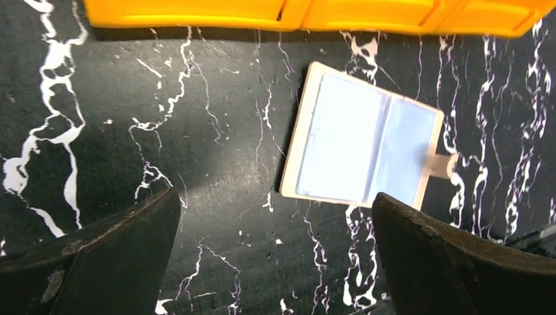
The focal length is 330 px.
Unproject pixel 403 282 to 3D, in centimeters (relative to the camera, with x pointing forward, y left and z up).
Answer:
(11.2, -4.3, -4.3)

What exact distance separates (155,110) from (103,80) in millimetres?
34

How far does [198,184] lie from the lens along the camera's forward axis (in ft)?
0.75

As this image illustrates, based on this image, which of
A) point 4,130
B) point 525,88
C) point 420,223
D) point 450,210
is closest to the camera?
point 420,223

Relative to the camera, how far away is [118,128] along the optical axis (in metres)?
0.20

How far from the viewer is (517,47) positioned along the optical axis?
0.36 m

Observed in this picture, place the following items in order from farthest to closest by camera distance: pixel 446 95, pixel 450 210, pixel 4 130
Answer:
1. pixel 450 210
2. pixel 446 95
3. pixel 4 130

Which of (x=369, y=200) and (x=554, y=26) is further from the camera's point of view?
(x=554, y=26)

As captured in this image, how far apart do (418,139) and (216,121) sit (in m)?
0.19

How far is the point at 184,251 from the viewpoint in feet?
0.76

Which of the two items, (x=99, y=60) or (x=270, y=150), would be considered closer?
(x=99, y=60)

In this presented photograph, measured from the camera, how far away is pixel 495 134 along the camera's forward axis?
364 mm

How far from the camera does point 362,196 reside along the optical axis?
11.21 inches

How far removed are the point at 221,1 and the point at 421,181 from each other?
0.803ft

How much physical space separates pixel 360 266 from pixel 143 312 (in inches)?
9.31

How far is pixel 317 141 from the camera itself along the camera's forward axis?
10.12 inches

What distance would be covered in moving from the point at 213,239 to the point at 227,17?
0.15 metres

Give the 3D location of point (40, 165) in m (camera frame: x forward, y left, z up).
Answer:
(0.187, 0.137, -0.005)

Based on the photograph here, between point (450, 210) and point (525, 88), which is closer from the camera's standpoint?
point (450, 210)

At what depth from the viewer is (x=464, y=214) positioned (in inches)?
14.24

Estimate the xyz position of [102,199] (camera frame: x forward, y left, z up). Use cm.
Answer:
(20.3, 11.0, -2.6)

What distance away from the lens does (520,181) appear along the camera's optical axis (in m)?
0.40

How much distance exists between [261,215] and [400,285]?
0.15m
